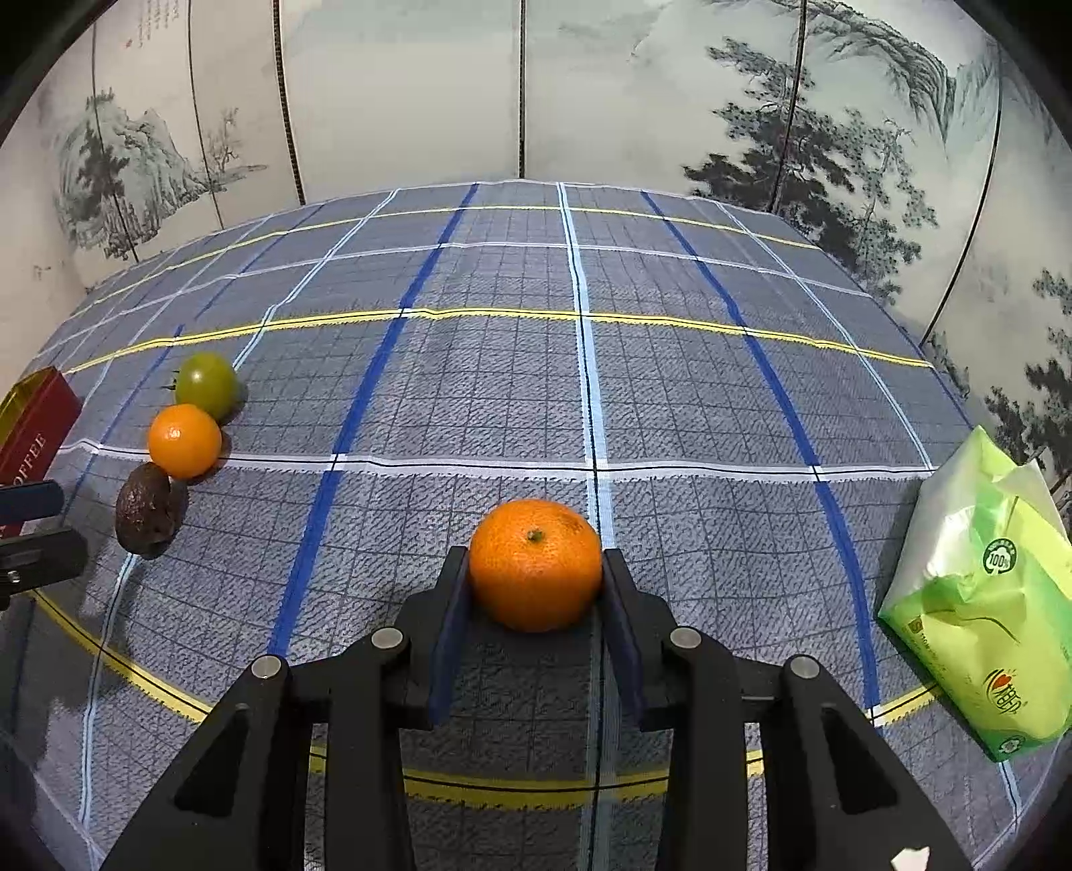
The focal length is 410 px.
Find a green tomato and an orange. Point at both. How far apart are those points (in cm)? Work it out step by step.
Green tomato: pixel (206, 382), depth ≈ 15.0 cm
Orange: pixel (534, 551), depth ≈ 10.2 cm
Gap in the image plane ≈ 16.8 cm
Depth gap = 15.0 - 10.2 = 4.8 cm
Distance = √(gap in the image plane² + depth gap²) = √(16.8² + 4.8²) = 17.5 cm
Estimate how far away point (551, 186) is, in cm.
42.0
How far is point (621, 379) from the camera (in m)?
0.187
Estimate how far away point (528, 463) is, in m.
0.155
